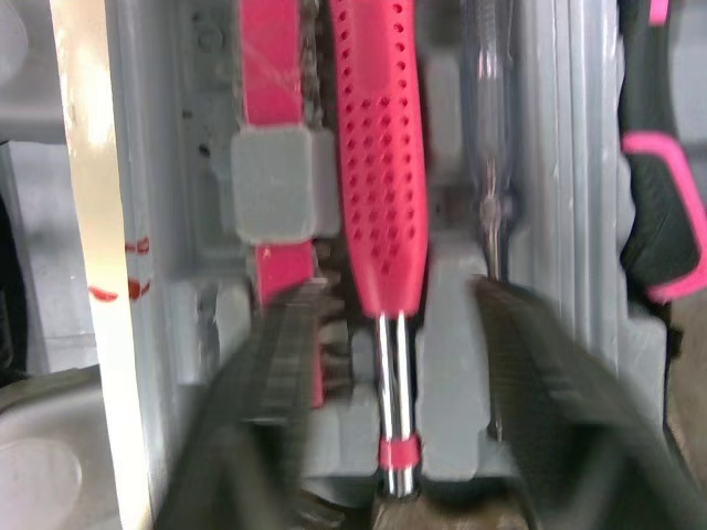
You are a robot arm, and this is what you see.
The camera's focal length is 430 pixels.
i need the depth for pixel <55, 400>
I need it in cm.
23.7cm

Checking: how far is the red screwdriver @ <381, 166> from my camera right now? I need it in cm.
11.0cm

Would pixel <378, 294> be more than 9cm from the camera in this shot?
yep

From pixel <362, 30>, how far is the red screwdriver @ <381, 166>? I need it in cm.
3.5cm

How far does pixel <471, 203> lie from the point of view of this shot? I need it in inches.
4.7in

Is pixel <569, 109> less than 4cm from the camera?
nope

